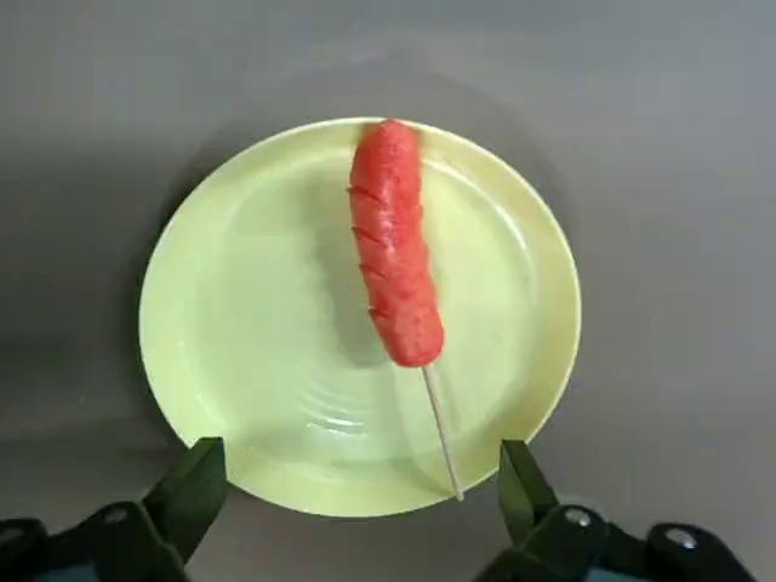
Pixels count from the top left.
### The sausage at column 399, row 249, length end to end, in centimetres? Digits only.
9.3

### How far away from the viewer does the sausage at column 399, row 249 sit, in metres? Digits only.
0.174

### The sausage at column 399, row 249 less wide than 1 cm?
nope

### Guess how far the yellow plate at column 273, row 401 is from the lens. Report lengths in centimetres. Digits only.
21.9

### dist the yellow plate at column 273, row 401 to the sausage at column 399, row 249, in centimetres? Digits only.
9.9

